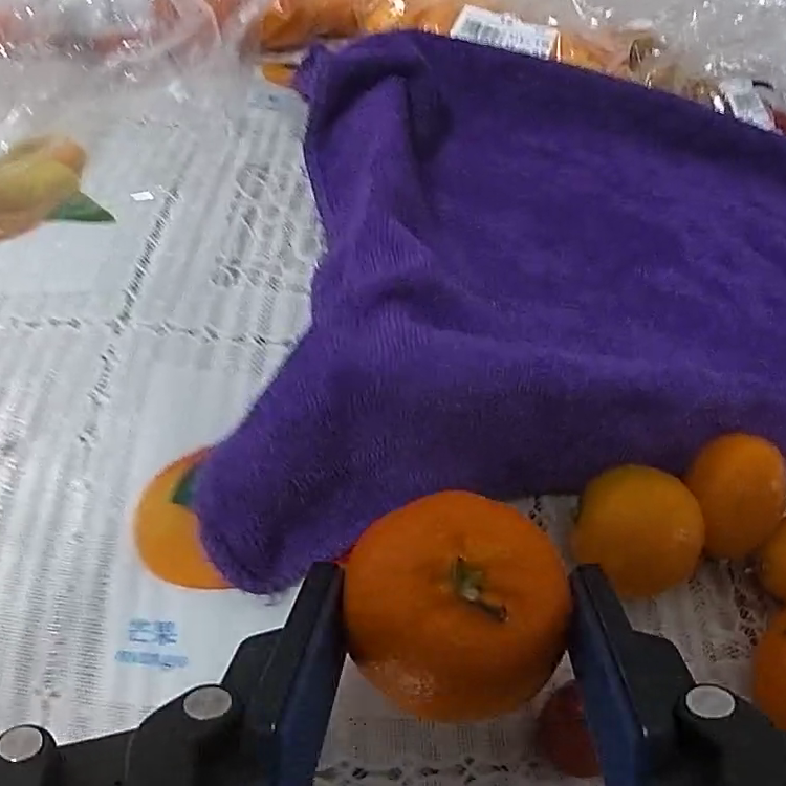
If the image were rotated by four quarter turns, would the purple towel at (604, 278) sit on the right or left?
Answer: right
Which half of the photo, left or right, would you crop off to get rid of the part of the purple towel at (604, 278)?
Answer: right
